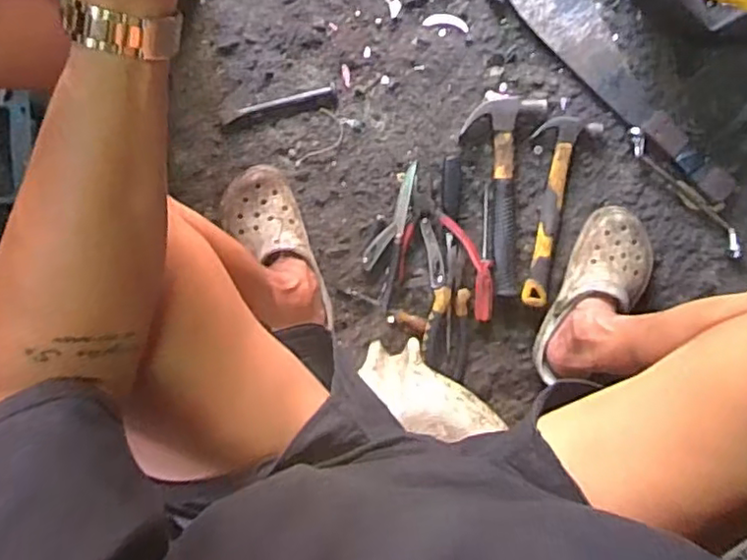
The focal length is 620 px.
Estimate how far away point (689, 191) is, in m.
0.906
